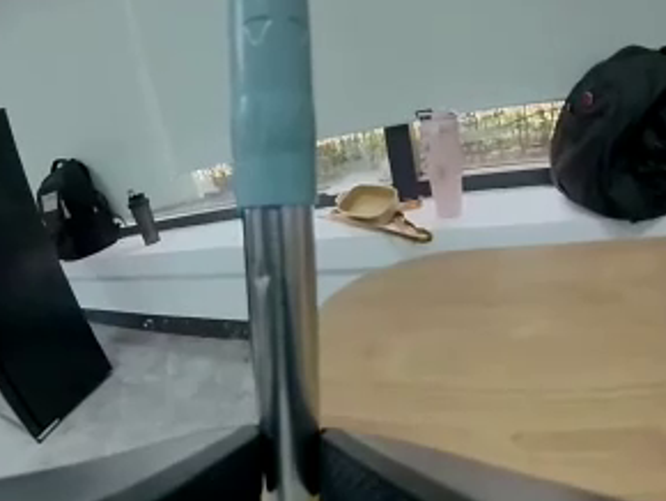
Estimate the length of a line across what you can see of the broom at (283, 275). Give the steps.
Physical span: about 1.9 cm
Edges: (245, 276), (314, 275)
Span in the image = sqrt((314 - 245)^2 + (276 - 275)^2) = 69 px
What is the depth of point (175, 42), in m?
1.05
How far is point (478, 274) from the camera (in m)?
0.42
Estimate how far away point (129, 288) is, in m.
1.43
